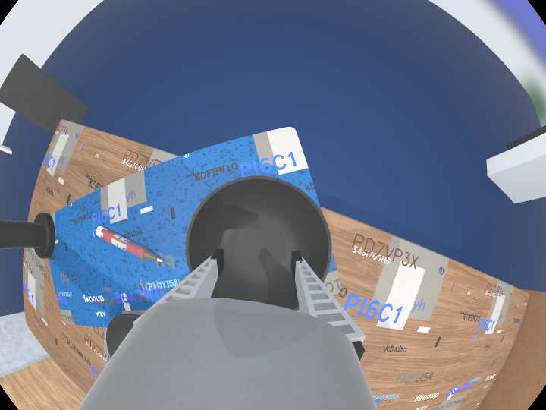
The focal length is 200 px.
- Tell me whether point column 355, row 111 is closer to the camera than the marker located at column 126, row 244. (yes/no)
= No
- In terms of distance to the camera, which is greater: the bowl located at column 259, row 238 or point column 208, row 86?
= point column 208, row 86
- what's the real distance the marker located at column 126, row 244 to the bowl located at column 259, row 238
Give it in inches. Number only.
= 6.7
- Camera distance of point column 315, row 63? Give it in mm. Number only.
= 961
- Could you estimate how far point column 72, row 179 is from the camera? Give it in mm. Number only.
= 234
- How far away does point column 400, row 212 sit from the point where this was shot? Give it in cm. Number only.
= 83.6
